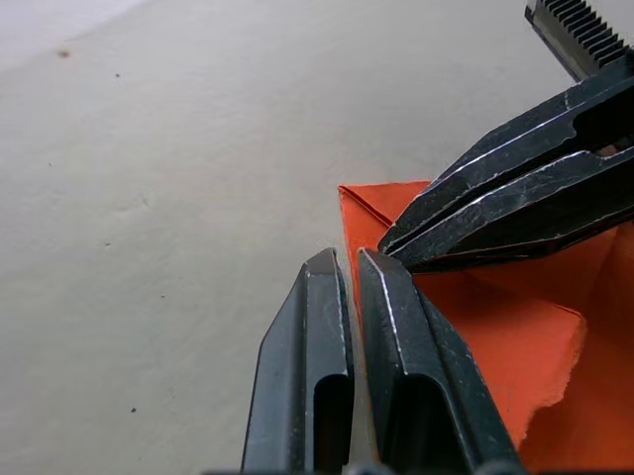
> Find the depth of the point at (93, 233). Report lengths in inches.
4.2 inches
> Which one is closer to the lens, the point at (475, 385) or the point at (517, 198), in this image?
The point at (475, 385)
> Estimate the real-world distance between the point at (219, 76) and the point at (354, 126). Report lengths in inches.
2.2 inches
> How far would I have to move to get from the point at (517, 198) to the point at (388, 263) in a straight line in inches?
1.3 inches
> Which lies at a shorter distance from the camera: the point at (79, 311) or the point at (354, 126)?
The point at (79, 311)
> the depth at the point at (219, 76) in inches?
5.9 inches
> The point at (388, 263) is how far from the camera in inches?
3.5 inches
